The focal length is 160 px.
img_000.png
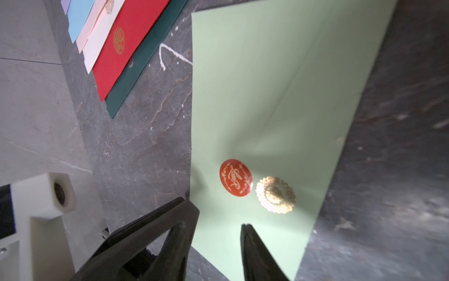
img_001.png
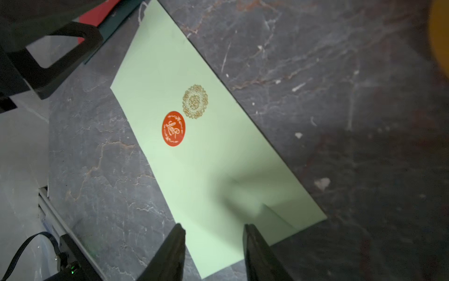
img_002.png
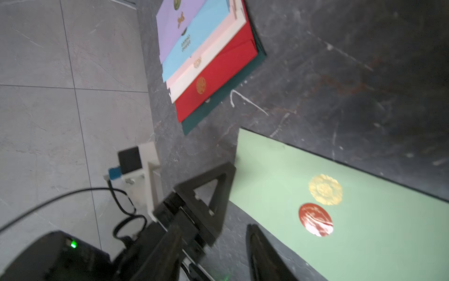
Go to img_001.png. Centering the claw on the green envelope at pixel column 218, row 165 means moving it 0.1cm to the right and 1.9cm up.
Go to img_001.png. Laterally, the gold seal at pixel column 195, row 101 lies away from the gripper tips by 1.9cm to the left.
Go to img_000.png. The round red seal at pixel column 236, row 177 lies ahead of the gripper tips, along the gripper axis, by 3.9cm.
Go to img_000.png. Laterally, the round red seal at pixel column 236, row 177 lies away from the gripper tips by 1.5cm to the right.
